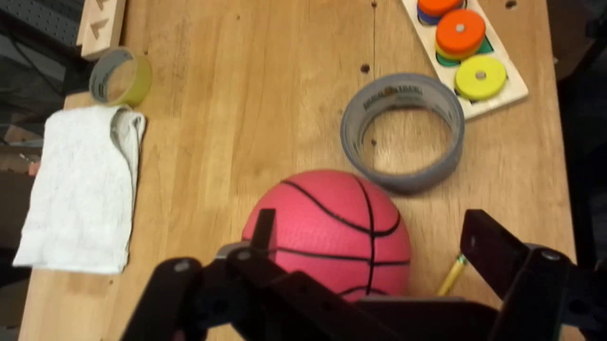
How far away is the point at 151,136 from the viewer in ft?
1.392

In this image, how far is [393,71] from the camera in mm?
321

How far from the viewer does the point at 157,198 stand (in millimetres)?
400

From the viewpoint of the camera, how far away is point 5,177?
75.5cm

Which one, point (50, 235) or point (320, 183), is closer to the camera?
point (320, 183)

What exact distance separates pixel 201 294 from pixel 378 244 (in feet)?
0.421

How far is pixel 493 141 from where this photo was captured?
0.908 feet

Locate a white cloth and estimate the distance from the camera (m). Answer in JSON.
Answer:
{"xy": [85, 189], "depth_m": 0.435}

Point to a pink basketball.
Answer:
(326,223)

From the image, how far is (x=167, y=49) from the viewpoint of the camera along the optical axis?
1.457 feet

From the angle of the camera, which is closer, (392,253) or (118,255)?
(392,253)

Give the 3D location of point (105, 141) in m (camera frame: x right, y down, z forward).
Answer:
(-0.246, -0.038, 0.430)

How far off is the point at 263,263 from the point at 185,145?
1.052 ft

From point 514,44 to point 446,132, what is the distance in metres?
0.089

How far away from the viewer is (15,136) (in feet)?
5.335

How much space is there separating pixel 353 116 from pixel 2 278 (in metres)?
0.851

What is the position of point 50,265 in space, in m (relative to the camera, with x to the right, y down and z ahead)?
(-0.318, 0.116, 0.434)

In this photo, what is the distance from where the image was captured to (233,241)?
34.9 centimetres

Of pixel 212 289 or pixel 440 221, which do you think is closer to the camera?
pixel 212 289
